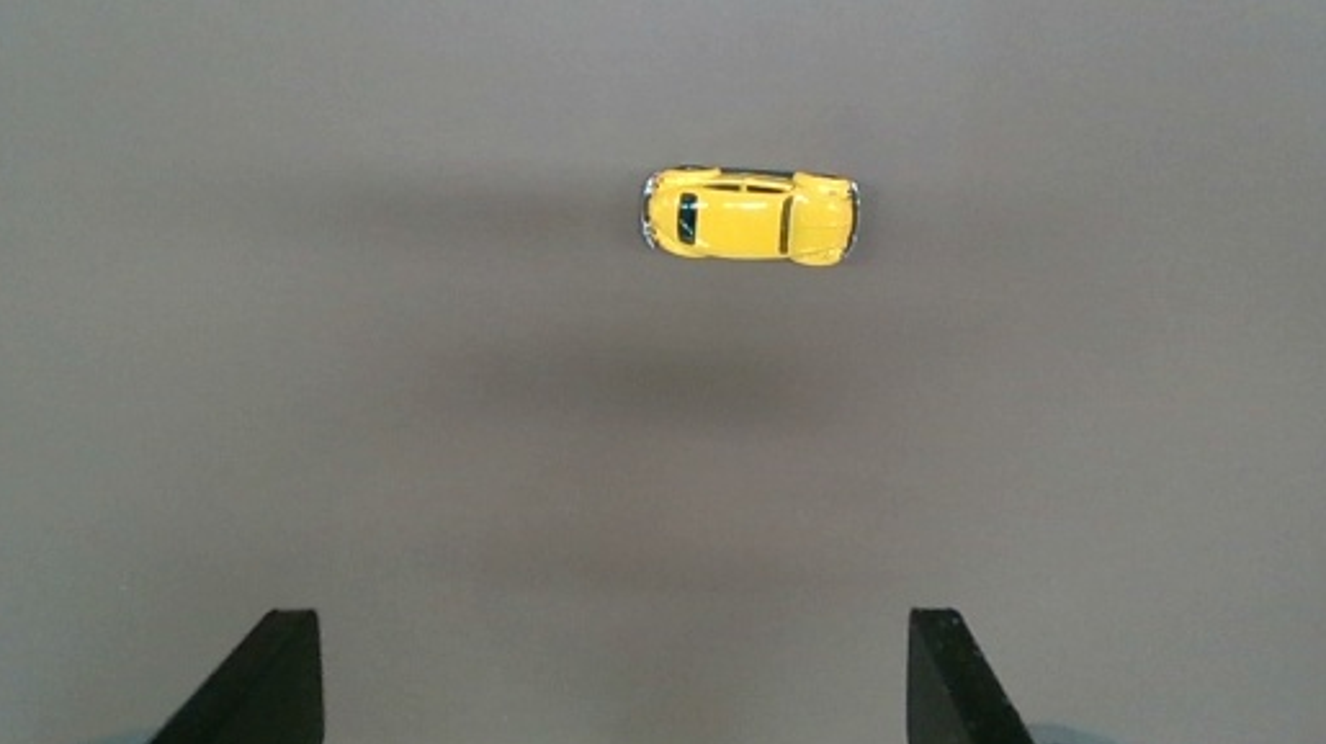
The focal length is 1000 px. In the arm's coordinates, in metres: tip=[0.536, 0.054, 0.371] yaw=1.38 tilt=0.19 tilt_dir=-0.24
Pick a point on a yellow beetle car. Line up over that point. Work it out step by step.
Yellow beetle car: at (704, 209)
Where the gripper would land: (665, 181)
Error right in the picture ≈ 0.019 m
Error up in the picture ≈ -0.012 m
Picture right, in the arm's axes = (cos(yaw), sin(yaw)) = (cos(1.38), sin(1.38)) = (0.190, 0.982)
Picture up, in the arm's axes = (-sin(yaw), cos(yaw)) = (-0.982, 0.190)
Move = error right × picture right + error up × picture up = 0.019 × (0.190, 0.982) + (-0.012) × (-0.982, 0.190) = (0.015, 0.016) m
Target = tip + move = (0.536, 0.054) + (0.015, 0.016) = (0.551, 0.070) m
Length of the move = √(0.015² + 0.016²) = 0.022 m
Lined up to begin with (within 0.02 m)? 0.022 ≥ 0.02, so no
